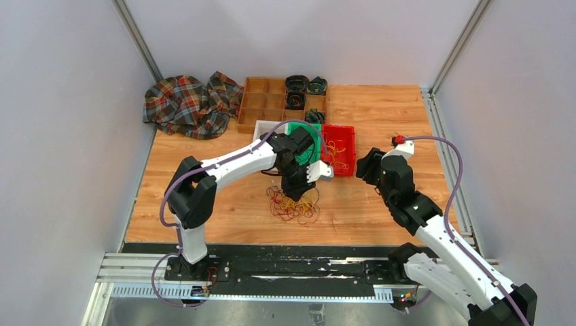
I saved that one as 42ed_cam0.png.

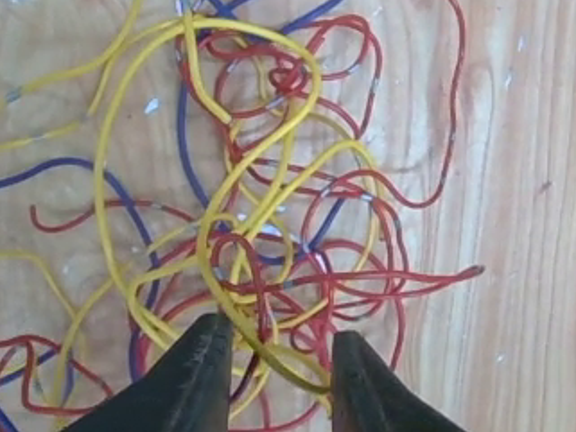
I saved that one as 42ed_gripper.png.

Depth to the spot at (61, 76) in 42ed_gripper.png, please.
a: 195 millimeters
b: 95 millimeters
a: 195 millimeters
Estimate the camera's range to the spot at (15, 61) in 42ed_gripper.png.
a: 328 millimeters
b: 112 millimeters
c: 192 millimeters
c: 192 millimeters
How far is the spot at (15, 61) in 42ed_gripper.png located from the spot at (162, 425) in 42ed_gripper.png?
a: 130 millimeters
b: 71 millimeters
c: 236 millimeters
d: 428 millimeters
a: 130 millimeters
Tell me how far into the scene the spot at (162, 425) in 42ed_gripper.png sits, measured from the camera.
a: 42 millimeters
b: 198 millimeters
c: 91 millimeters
c: 91 millimeters
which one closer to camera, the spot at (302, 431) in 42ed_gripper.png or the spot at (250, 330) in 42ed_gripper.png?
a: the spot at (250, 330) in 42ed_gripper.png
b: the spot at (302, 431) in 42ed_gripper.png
a: the spot at (250, 330) in 42ed_gripper.png
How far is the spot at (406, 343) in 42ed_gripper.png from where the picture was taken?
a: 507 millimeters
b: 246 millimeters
b: 246 millimeters
